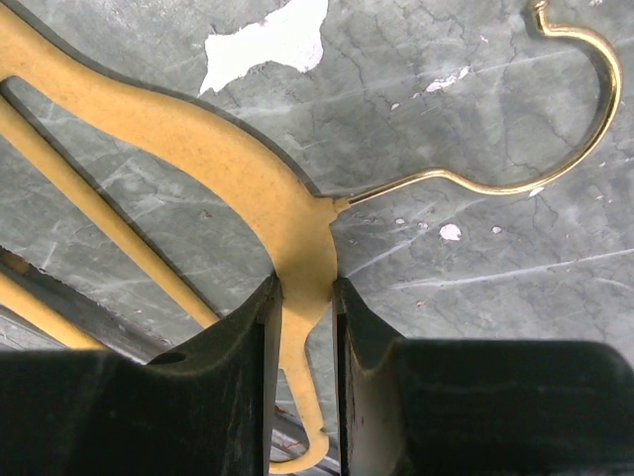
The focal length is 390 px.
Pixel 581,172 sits 11.6 cm from the camera.
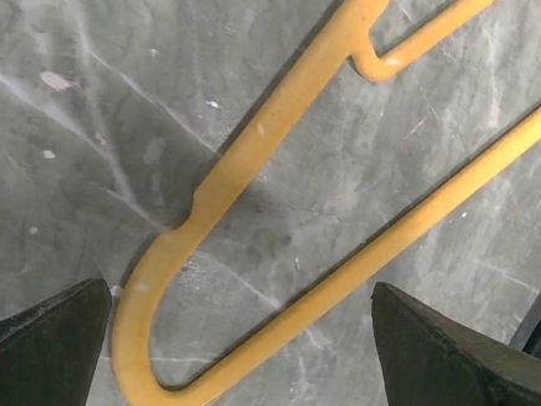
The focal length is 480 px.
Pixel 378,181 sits 18.5 cm from the camera.
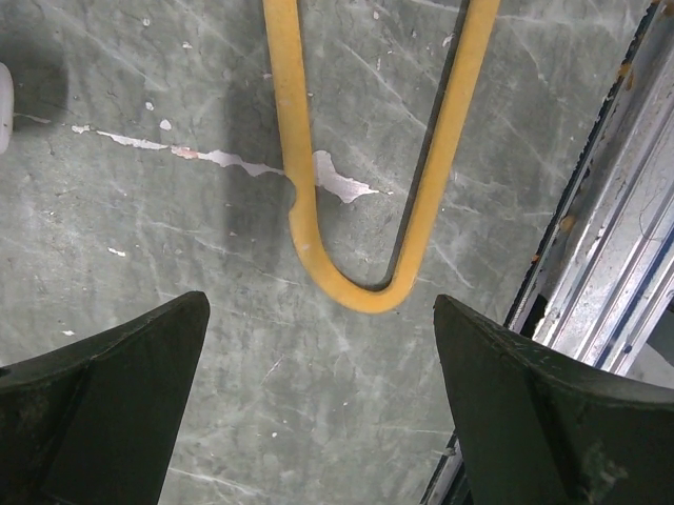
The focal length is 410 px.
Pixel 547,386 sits 7.5 cm from the camera.
